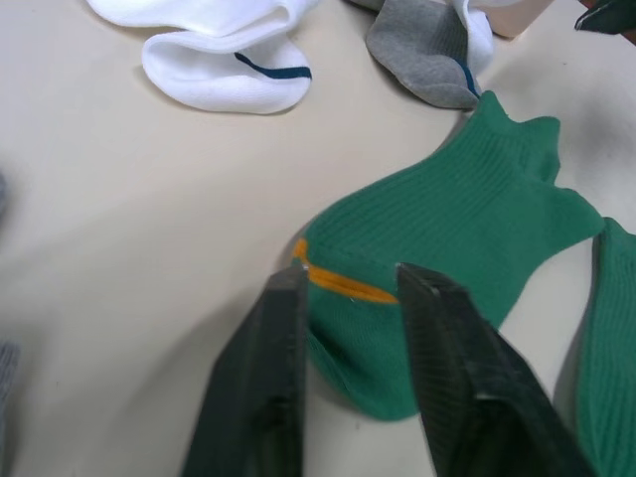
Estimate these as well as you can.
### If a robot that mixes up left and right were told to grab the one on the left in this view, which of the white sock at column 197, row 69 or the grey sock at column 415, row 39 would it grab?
the grey sock

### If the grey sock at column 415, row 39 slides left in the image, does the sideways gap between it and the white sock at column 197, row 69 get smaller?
yes

